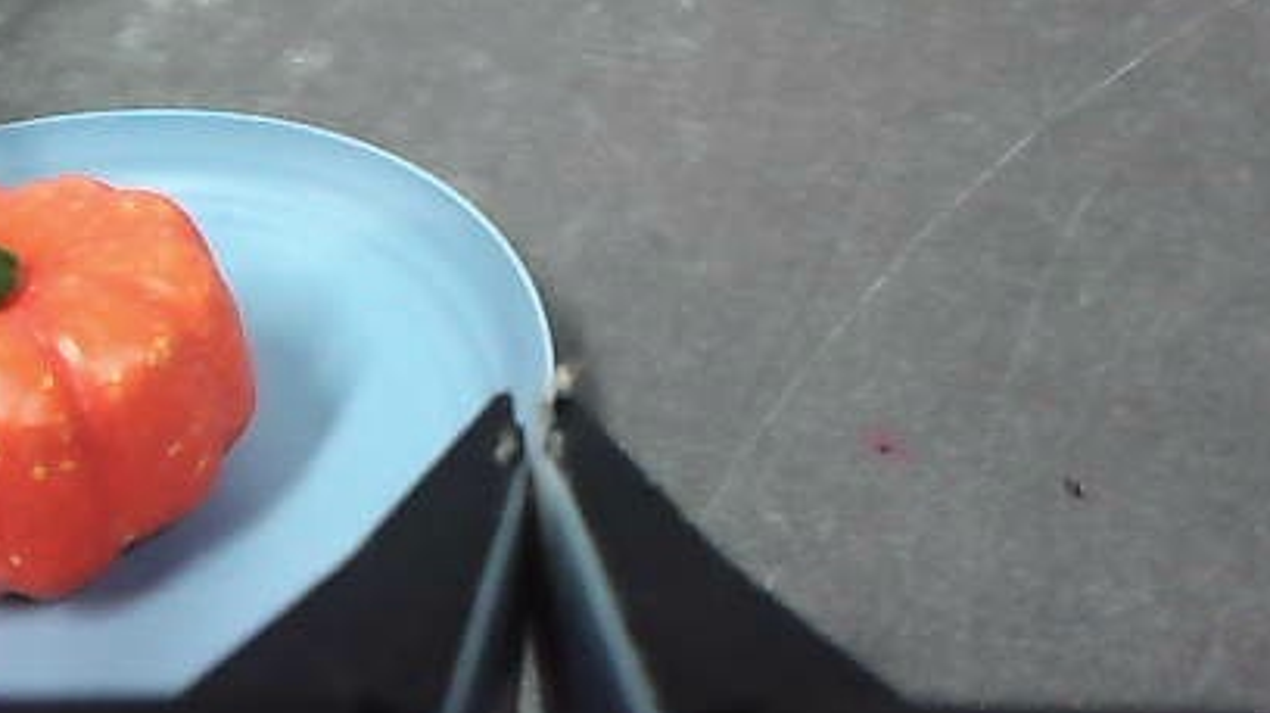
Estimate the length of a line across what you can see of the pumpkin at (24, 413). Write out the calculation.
Physical size ≈ 7.6 cm
Opposite edges: (24, 188), (24, 593)
Size in the image = 593 - 188 = 405 px
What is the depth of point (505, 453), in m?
0.112
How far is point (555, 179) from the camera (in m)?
0.377
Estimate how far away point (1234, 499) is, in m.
0.281
